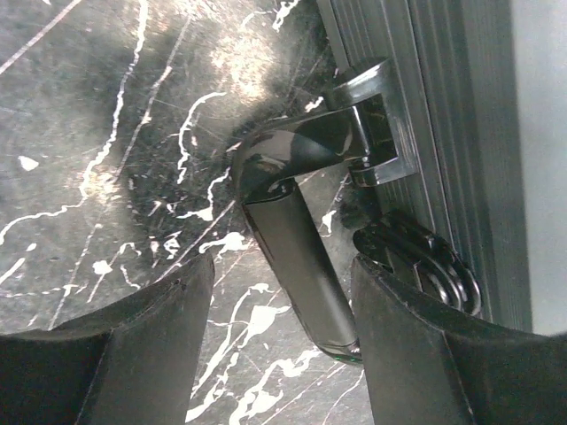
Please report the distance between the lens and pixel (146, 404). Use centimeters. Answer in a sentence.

Relative to the camera, pixel (146, 404) sits at a depth of 7.9cm.

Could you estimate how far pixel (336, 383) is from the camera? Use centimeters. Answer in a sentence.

In camera coordinates, pixel (336, 383) has a depth of 21.7cm.

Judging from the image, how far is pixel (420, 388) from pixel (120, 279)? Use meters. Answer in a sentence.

The actual distance between pixel (420, 388) and pixel (120, 279) is close to 0.127m.

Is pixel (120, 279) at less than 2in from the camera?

no

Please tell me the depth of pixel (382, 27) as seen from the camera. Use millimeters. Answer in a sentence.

The camera is separated from pixel (382, 27) by 91mm.

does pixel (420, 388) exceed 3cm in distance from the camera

yes

